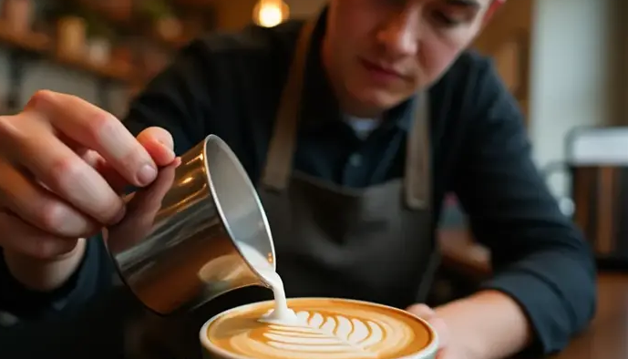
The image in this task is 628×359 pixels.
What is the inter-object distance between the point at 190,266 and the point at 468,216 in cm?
89

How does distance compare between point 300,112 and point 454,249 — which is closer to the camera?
point 300,112

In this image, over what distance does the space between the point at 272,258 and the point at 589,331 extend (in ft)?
1.93

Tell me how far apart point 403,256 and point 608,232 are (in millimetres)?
767

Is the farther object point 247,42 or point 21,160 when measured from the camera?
point 247,42

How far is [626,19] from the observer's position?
3.23 m

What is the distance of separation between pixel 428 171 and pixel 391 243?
0.18 m

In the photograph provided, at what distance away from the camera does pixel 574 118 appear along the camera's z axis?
3340 millimetres

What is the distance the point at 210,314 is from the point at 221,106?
15.0 inches

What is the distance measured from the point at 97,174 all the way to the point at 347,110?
742mm

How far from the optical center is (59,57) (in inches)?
113

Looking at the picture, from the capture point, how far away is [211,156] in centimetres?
60

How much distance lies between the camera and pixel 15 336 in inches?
70.0

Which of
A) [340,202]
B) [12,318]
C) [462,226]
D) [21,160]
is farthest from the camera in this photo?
[462,226]

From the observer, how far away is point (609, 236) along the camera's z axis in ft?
5.43

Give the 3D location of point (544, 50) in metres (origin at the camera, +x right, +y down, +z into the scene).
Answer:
(1.23, -0.69, 3.33)

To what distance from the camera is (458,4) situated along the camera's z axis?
0.95 metres

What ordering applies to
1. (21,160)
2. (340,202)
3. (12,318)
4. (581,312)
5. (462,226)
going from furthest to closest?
(462,226), (12,318), (340,202), (581,312), (21,160)

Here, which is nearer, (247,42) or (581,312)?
(581,312)

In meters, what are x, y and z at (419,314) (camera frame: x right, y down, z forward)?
(0.12, 0.15, 0.68)

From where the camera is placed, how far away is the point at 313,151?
3.88ft

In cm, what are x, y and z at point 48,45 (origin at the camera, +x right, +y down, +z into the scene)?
(-119, -60, 272)

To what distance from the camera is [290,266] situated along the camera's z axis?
109 centimetres
